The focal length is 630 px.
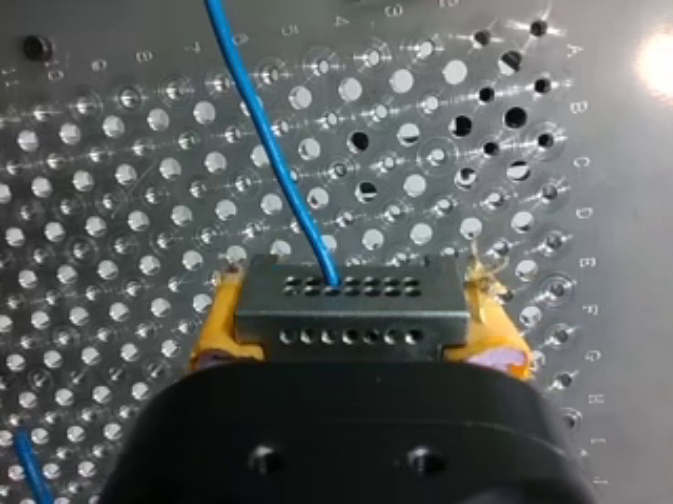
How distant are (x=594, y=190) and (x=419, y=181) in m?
0.07

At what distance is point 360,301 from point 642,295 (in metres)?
0.18

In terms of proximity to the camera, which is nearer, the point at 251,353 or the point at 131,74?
the point at 251,353

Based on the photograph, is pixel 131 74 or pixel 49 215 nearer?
pixel 131 74

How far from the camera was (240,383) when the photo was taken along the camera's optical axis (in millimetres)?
85

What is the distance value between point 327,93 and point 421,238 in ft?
0.23

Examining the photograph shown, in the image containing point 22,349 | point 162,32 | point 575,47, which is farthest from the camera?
point 22,349

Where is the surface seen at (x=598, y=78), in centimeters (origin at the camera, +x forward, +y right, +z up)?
(22.8, 9.5, 6.3)

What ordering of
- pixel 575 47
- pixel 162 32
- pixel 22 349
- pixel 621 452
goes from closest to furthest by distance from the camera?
pixel 575 47, pixel 162 32, pixel 621 452, pixel 22 349

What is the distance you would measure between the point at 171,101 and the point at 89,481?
0.20 meters

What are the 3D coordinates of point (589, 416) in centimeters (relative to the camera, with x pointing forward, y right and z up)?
(26.8, 10.8, -7.1)

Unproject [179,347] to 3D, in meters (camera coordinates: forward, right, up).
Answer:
(0.291, -0.072, -0.044)

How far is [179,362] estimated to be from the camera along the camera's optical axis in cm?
29.4

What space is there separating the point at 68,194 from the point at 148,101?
5.7 centimetres

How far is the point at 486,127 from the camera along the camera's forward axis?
0.24 meters

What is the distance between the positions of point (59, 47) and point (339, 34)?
11.5 cm

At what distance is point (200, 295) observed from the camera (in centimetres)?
28.1

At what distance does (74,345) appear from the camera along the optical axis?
301 mm

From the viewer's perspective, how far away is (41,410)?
0.32 metres

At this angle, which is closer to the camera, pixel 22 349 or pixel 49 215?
pixel 49 215

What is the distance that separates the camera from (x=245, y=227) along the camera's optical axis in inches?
10.57

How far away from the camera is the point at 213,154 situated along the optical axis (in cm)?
26.2

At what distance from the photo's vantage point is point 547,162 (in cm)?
24.0
